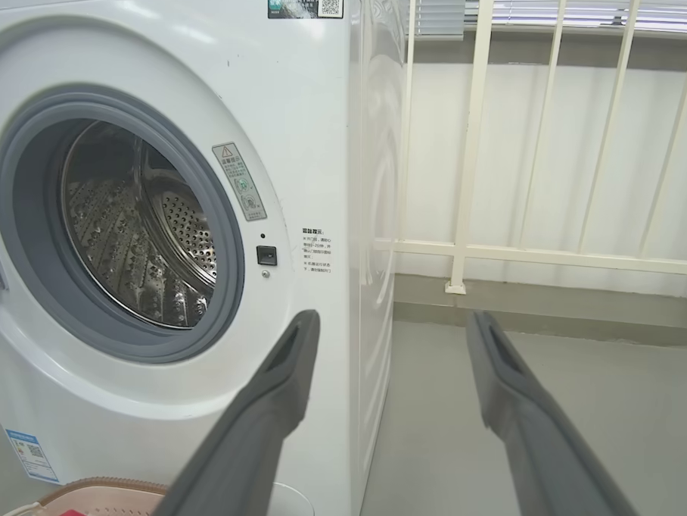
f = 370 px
Measure how far the spot at [649, 84] and the spot at [616, 244] are from each other.
A. 70.0cm
B. 100.2cm
C. 48.9cm
D. 34.2cm
C. 48.9cm
Measure how far the spot at [582, 10] and the spot at [538, 341] are from each other.
A. 96.0cm
B. 147.2cm
A. 96.0cm
More than 200cm between the camera and the spot at [649, 84]?
A. Yes
B. No
B. No
what is distance of the spot at [616, 244] to the camera
A. 116.8cm
B. 70.2cm
A. 116.8cm
Is it the spot at [178, 61] or the spot at [538, 341] that's closer to the camera?
A. the spot at [538, 341]
B. the spot at [178, 61]
B. the spot at [178, 61]
Tell me how far into the scene the spot at [582, 10] sits, measured from the camera.
A. 213.5cm
B. 102.6cm
B. 102.6cm
